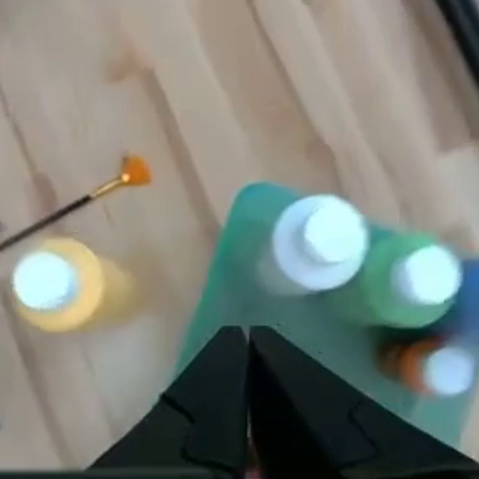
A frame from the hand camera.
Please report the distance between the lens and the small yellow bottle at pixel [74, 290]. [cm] About 28.3 cm.
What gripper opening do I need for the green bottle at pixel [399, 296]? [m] About 0.052 m.
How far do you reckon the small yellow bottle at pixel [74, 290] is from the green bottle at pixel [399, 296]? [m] About 0.162 m.
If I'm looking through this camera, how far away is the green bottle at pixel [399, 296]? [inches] About 11.1 in.
